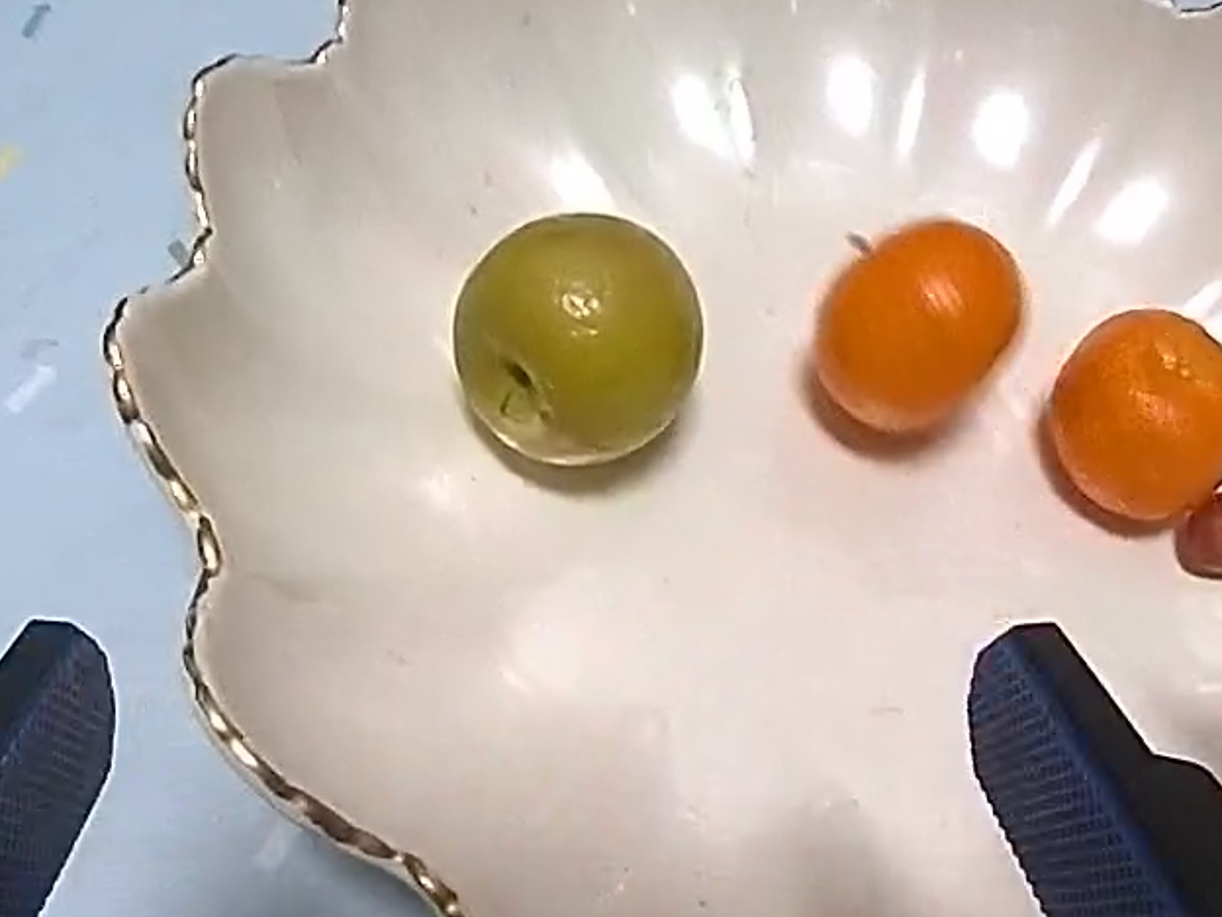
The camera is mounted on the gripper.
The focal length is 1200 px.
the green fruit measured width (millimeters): 46
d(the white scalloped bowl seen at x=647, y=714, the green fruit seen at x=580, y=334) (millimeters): 70
